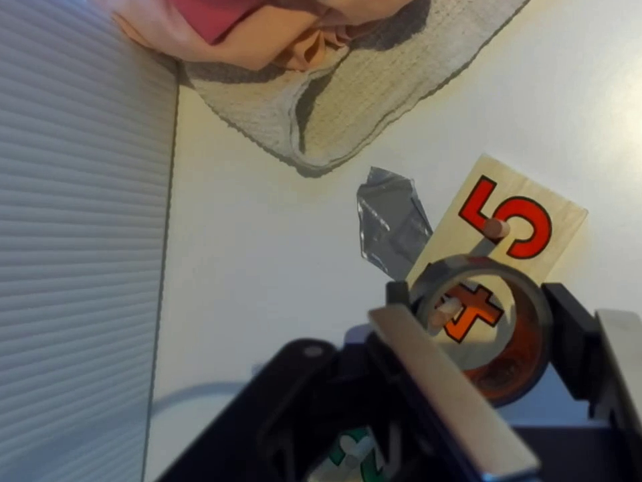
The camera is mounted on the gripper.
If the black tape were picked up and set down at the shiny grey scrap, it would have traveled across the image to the left.
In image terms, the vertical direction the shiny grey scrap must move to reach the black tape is down.
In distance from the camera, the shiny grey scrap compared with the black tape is farther.
